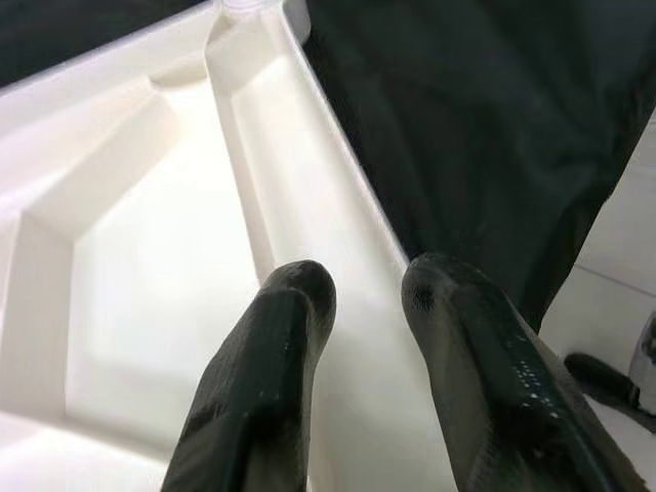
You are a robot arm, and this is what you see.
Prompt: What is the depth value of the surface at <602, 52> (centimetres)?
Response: approximately 24.0 cm

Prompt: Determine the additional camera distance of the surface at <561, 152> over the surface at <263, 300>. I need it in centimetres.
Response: approximately 13.8 cm

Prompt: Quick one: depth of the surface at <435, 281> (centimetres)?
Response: approximately 8.2 cm

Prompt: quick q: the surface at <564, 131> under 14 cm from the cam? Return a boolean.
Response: false

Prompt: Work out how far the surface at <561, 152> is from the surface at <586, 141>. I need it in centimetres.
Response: approximately 1.5 cm

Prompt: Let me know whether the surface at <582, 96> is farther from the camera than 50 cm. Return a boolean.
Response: false

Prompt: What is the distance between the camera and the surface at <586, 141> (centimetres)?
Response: approximately 21.4 cm

